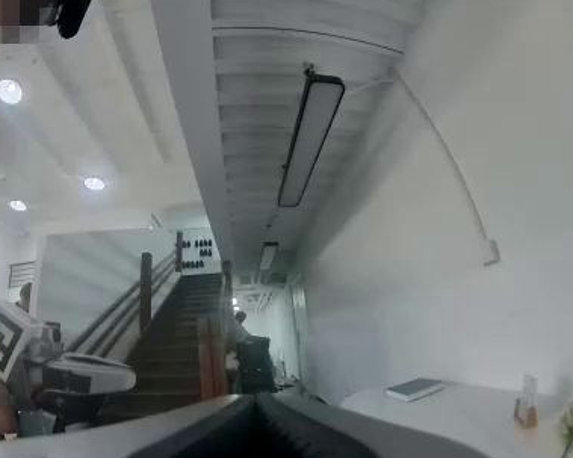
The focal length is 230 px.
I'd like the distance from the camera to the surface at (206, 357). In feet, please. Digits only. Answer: 4.0
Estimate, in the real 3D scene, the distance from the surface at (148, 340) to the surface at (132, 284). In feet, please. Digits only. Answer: 2.9
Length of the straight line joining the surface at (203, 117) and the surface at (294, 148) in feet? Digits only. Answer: 2.0
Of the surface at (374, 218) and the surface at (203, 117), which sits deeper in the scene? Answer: surface at (374, 218)
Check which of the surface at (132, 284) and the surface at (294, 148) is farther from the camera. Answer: surface at (132, 284)
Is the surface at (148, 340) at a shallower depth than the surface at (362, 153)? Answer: No.
